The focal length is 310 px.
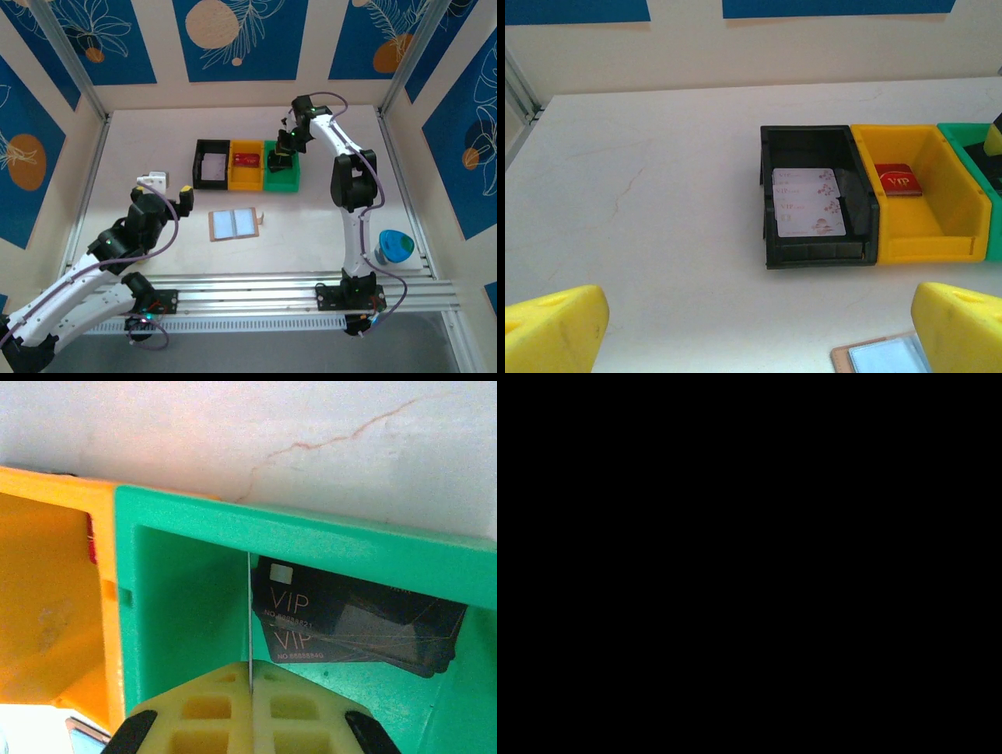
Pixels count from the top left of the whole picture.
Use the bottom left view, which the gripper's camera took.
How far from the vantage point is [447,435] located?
11.0 cm

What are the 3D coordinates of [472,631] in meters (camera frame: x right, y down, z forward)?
(0.085, 0.024, 0.114)

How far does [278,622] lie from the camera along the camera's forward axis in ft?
0.518

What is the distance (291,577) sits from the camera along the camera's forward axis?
147 mm

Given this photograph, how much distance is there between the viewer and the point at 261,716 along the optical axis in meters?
0.062

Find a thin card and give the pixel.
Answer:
(250, 606)

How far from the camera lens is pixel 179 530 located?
0.082m

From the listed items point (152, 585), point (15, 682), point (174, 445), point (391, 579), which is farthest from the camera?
point (15, 682)

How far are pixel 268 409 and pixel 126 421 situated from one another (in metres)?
0.094

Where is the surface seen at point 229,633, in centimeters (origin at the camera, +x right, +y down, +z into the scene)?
(-0.9, 3.2, 14.9)

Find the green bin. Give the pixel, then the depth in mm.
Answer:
(310,536), 66 mm

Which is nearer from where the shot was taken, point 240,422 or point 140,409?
point 240,422

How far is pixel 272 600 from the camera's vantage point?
0.509 feet

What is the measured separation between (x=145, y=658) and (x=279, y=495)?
0.092 meters

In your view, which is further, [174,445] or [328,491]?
[174,445]

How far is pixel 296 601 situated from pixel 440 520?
0.229 ft

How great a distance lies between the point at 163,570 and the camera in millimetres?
100

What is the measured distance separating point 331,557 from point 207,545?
0.061 m

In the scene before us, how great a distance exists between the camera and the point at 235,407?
145 mm
